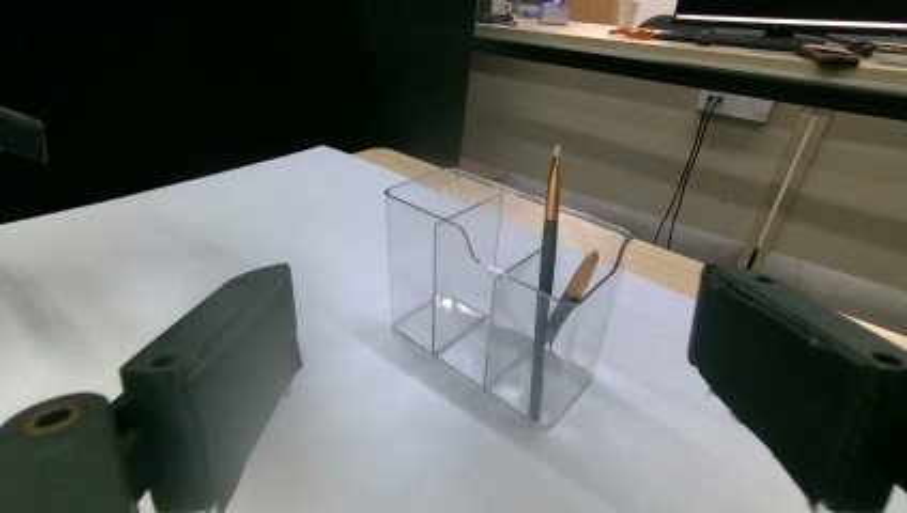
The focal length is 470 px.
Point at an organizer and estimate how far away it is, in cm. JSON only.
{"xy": [471, 304], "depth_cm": 24.6}
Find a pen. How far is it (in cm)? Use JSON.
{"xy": [552, 199], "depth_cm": 24.8}
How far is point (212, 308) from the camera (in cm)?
6.6
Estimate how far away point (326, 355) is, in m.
0.289
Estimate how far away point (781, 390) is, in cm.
6.9
